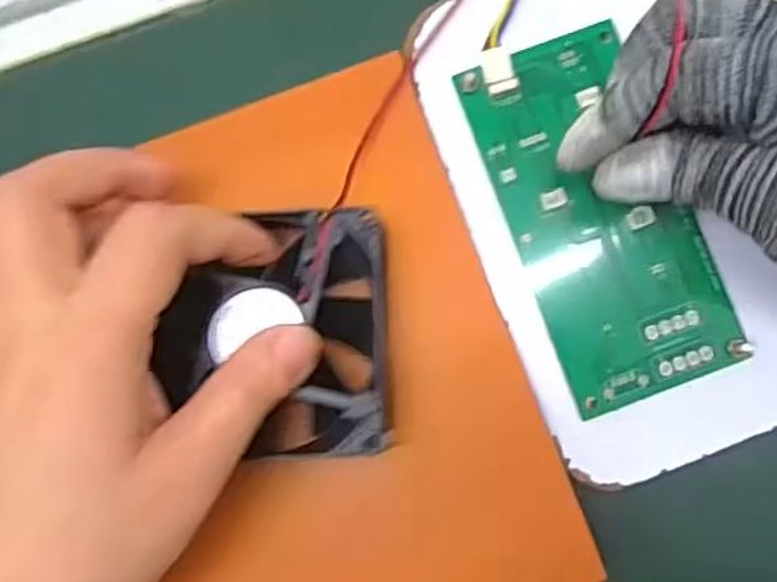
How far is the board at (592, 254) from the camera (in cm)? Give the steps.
Edge pixels: (534, 47), (668, 391)
True span ~ 13.4 cm
Span in the image = sqrt((668 - 534)**2 + (391 - 47)**2) = 369 px
Focal length ~ 770 px
Depth = focal length * true span / span in the image = 770 * 13.4 / 369 = 28.0 cm
